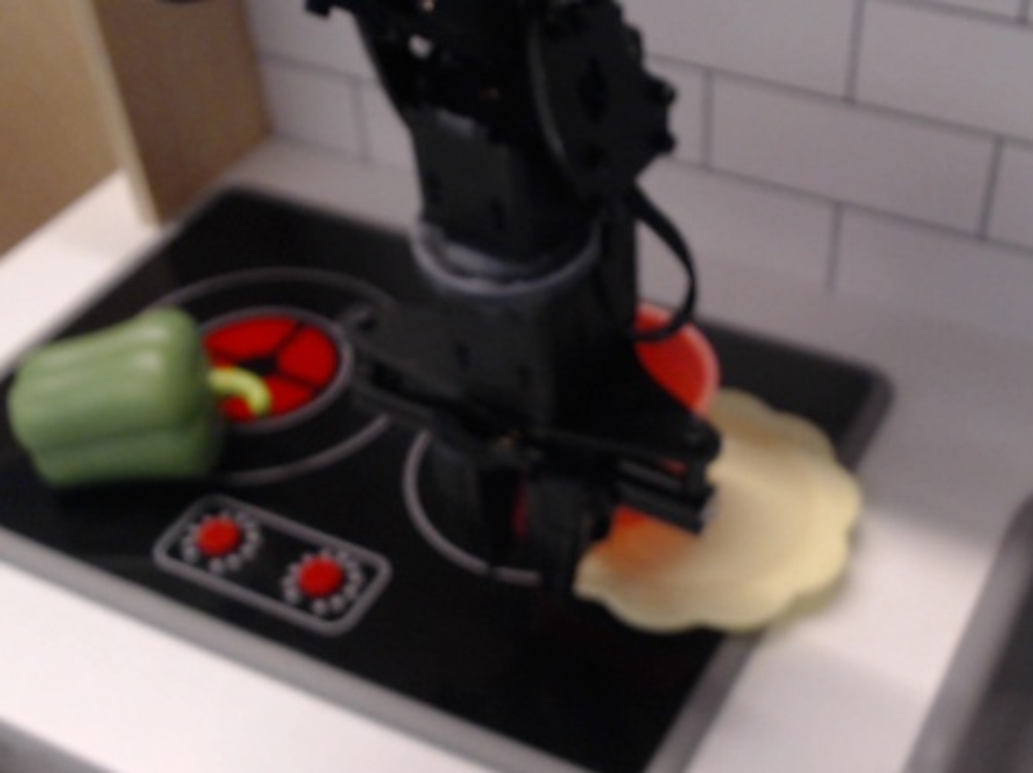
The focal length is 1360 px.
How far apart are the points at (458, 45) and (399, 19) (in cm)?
1.6
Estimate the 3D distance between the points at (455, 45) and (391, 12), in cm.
1.6
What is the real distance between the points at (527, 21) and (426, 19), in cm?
2.6
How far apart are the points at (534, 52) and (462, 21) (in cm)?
2.4
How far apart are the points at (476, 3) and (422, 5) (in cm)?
1.1
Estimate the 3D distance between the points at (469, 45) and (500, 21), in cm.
0.7
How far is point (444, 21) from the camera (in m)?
0.214
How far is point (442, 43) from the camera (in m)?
0.216
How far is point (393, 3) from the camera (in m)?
0.213
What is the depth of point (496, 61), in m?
0.231
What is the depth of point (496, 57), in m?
0.231
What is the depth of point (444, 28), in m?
0.215
